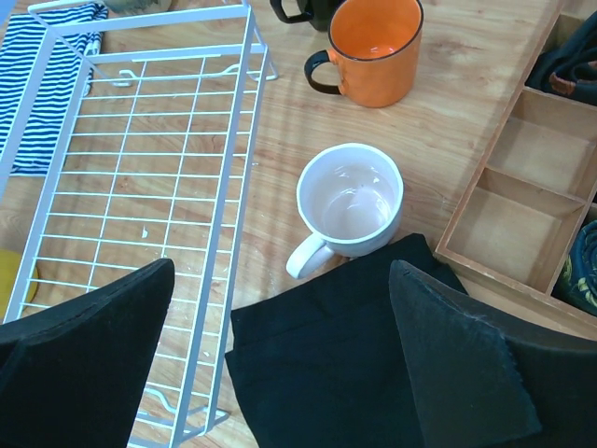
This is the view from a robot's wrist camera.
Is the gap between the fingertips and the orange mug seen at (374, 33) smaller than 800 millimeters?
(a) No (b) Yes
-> b
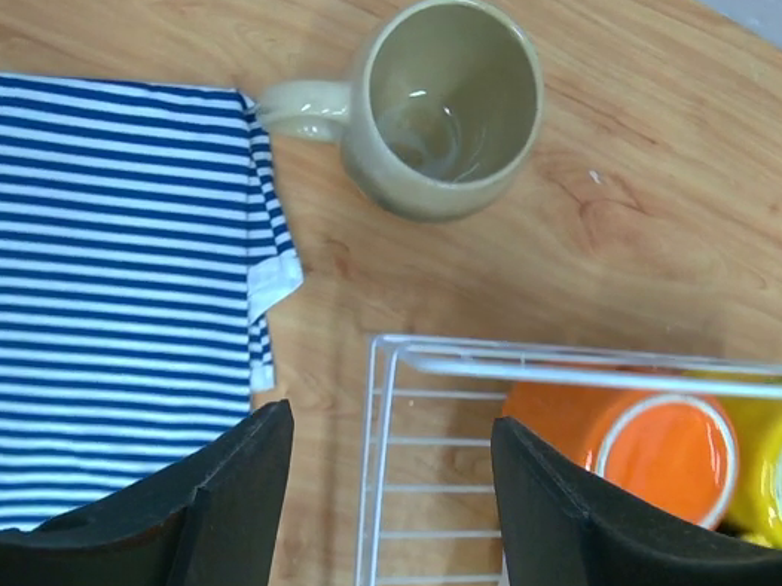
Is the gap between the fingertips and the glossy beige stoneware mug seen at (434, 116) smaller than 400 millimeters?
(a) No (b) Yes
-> b
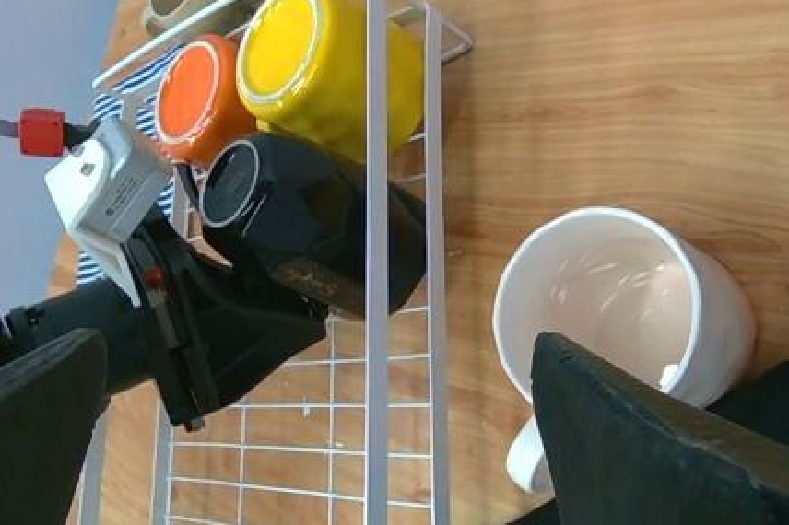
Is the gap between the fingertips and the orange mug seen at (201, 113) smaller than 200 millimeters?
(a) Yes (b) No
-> b
